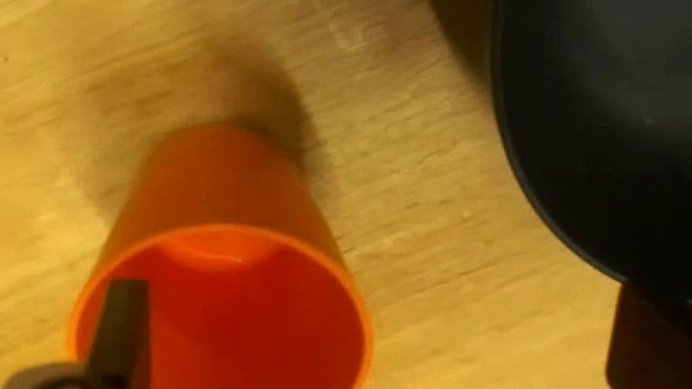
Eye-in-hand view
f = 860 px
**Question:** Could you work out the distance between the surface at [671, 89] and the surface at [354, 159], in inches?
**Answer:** Straight line: 3.8 inches.

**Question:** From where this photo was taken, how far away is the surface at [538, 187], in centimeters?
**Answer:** It's 22.6 centimeters away.

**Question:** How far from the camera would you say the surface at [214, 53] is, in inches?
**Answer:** Maybe 10.3 inches.

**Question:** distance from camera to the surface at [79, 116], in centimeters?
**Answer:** It's 26.6 centimeters away.

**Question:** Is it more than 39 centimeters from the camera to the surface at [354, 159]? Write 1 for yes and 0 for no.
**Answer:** 0

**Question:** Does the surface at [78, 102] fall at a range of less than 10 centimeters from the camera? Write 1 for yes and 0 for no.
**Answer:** 0

